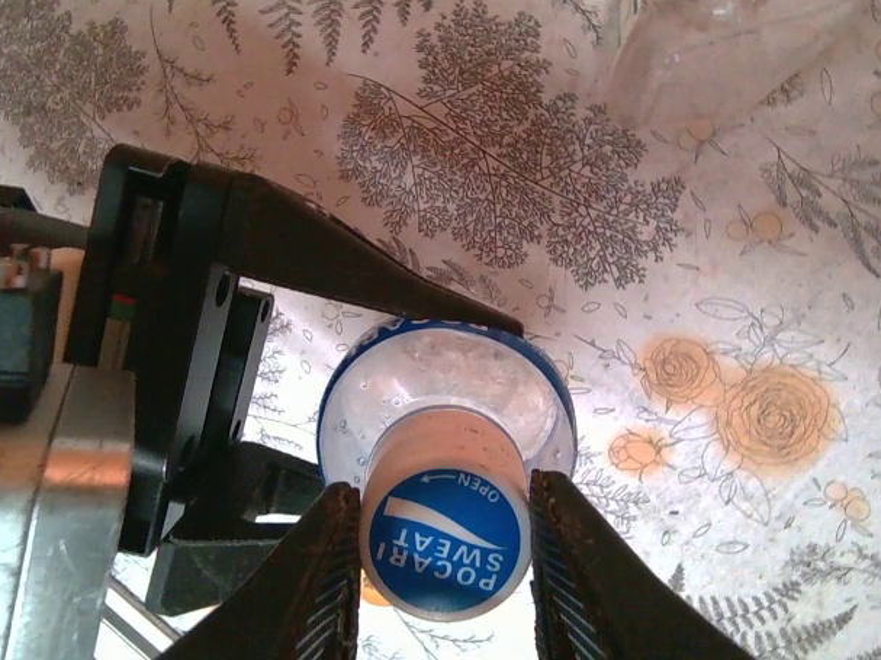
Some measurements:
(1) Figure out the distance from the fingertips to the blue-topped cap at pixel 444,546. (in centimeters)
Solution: approx. 1.1 cm
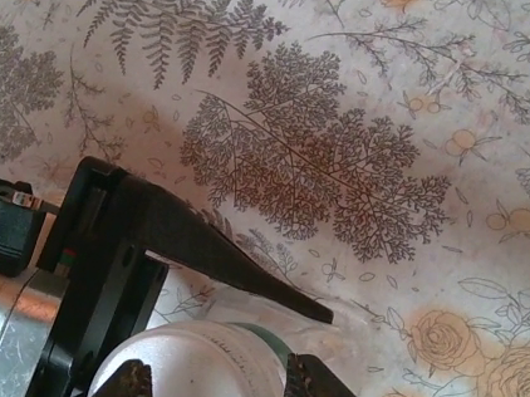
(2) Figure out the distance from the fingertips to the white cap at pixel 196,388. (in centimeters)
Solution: approx. 0.9 cm
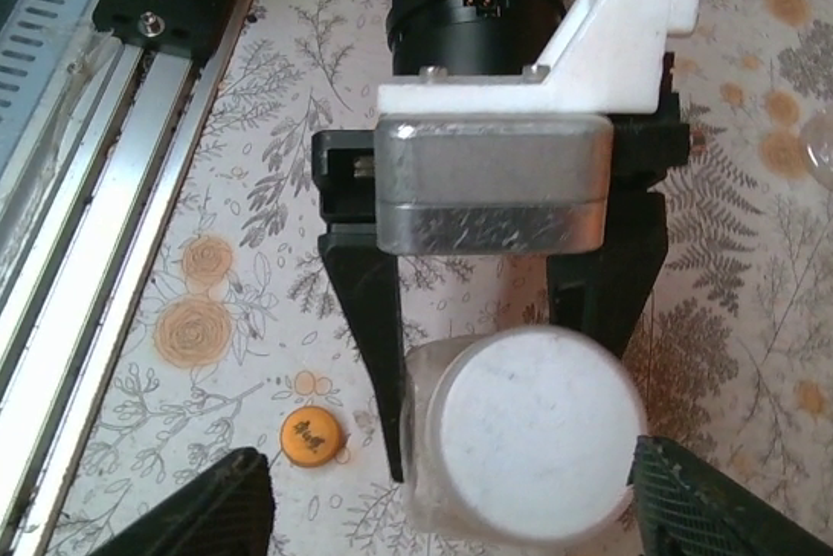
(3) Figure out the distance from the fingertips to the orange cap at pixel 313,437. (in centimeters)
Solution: approx. 21.6 cm
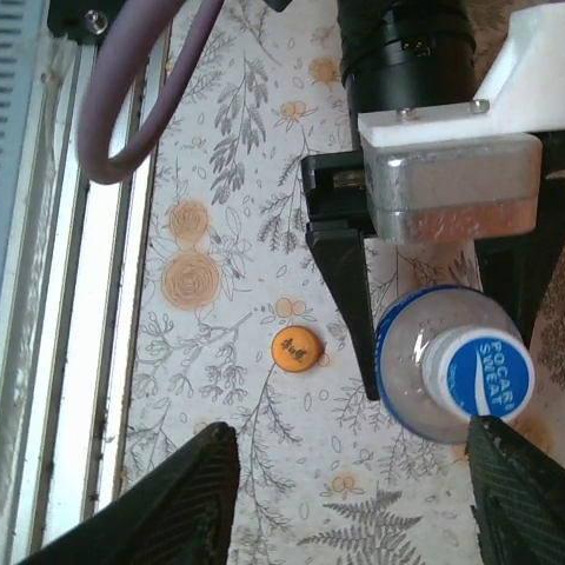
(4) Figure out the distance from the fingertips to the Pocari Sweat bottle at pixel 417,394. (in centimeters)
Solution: approx. 7.3 cm
